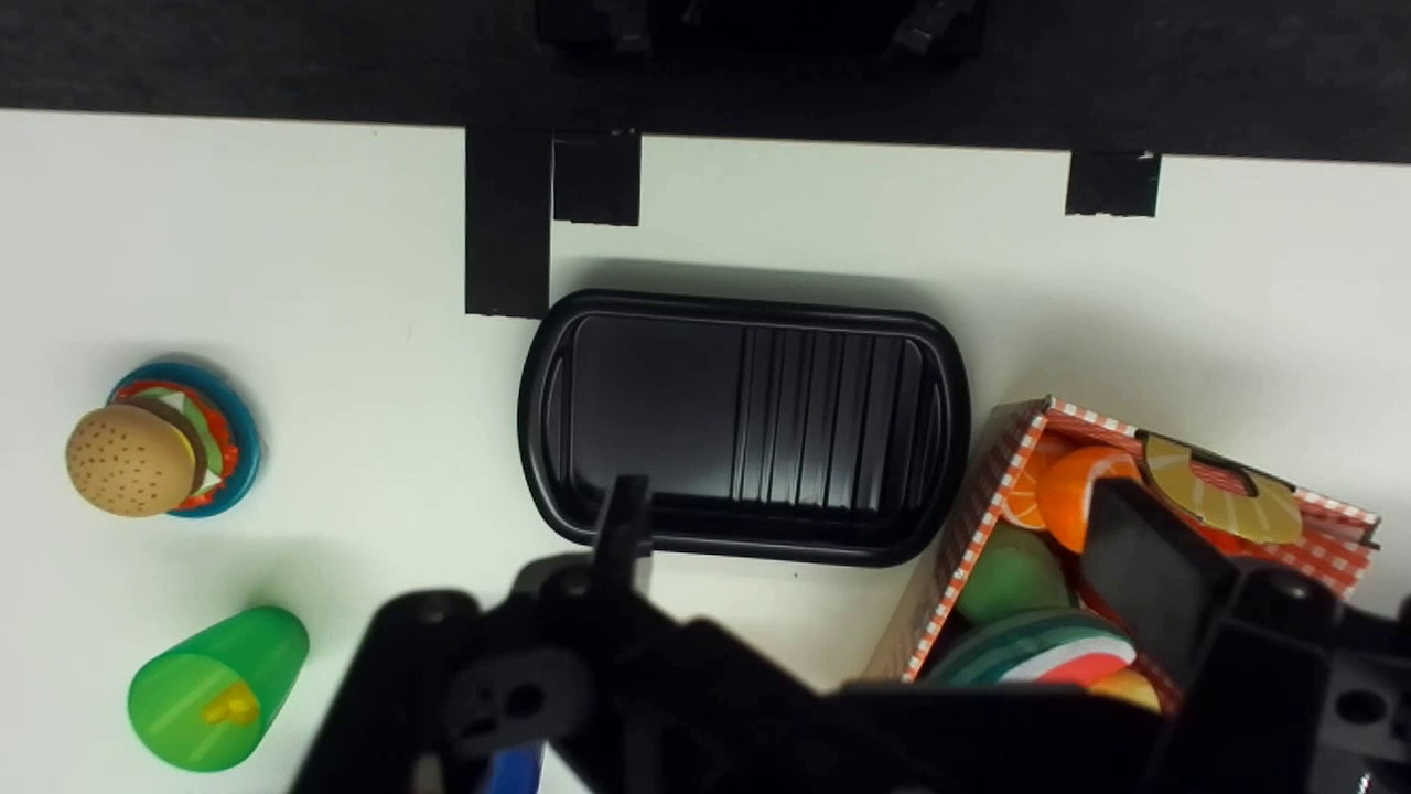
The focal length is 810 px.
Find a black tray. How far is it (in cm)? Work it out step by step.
Pixel: (661, 414)
Opposite edges: (517, 412), (968, 445)
Size in the image = √((968 - 517)² + (445 - 412)²) = 452 px
Physical size ≈ 26.0 cm
Depth = focal length · physical size / size in the image = 810 · 26.0 / 452 = 46.6 cm
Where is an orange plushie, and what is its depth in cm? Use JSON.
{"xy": [1064, 502], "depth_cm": 40.3}
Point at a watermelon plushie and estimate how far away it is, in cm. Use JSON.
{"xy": [1031, 651], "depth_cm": 40.3}
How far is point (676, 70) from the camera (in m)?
1.121
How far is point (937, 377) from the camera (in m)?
0.455
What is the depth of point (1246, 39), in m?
1.119
